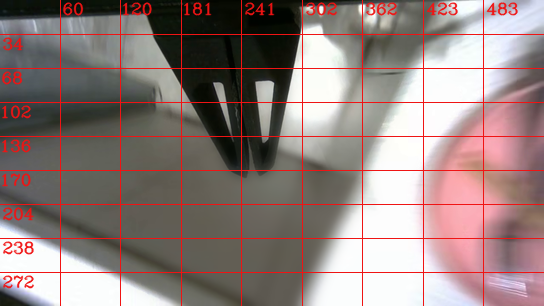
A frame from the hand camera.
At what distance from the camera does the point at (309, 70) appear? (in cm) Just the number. 106.0
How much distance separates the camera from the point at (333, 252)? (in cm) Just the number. 25.5
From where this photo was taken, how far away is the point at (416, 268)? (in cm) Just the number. 24.1
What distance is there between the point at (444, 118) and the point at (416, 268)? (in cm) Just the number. 13.1
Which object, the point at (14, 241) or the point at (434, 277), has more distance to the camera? point at (14, 241)
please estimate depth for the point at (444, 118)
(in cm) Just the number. 21.0
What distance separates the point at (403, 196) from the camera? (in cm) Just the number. 22.8
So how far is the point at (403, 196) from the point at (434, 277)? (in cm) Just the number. 7.9
